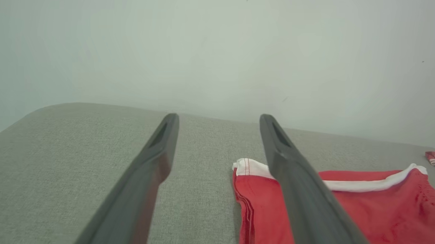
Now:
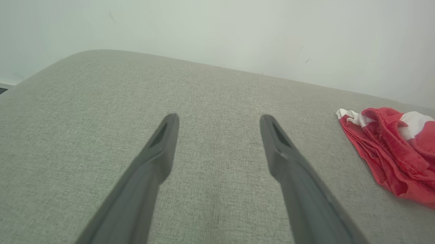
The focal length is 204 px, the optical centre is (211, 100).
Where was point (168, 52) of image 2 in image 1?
[143, 97]
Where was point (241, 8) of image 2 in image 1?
[216, 54]
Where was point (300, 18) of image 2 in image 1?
[275, 62]
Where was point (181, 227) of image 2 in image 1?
out of view
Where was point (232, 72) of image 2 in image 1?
[210, 127]
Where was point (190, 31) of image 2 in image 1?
[165, 76]
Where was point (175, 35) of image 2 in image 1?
[150, 81]
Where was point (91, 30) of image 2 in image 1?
[57, 76]
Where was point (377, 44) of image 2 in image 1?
[349, 83]
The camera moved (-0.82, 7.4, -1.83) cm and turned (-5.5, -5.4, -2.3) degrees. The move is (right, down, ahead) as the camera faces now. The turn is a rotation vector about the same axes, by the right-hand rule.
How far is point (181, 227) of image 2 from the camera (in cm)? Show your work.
Same point in image 1: out of view, so can't triangulate
Depth by eye ≈ 16.3 cm
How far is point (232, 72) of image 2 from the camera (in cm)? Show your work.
Same point in image 1: (210, 127)
Lens distortion: small
With the camera's turn undone = (210, 127) rotated by (5.5, 5.4, 2.3) degrees = (229, 108)
Disparity in y = 108 - 72 = 36 px
Pixels from centre = 108 - 100 = 8 px
Depth = (focal length × move down - pixels from centre × move ahead) / disparity = (204 × 7.4 - 8 × (-1.83)) / 36 = (1509.6 - (-14.64)) / 36 = 1524.24 / 36 = 42.3 cm
